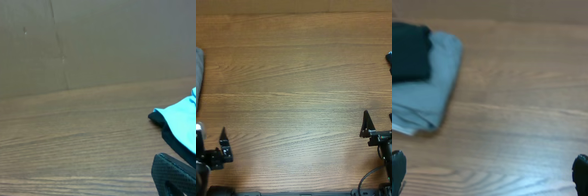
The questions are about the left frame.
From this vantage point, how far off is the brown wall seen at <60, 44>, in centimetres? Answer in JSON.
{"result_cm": 56.9}
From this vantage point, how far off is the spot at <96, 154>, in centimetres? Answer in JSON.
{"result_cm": 35.1}
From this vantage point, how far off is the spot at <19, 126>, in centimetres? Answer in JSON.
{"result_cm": 46.5}
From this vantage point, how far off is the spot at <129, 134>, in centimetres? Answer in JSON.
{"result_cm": 39.6}
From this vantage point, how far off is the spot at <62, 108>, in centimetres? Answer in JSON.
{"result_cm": 53.0}
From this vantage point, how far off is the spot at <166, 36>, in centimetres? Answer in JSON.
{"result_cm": 58.1}
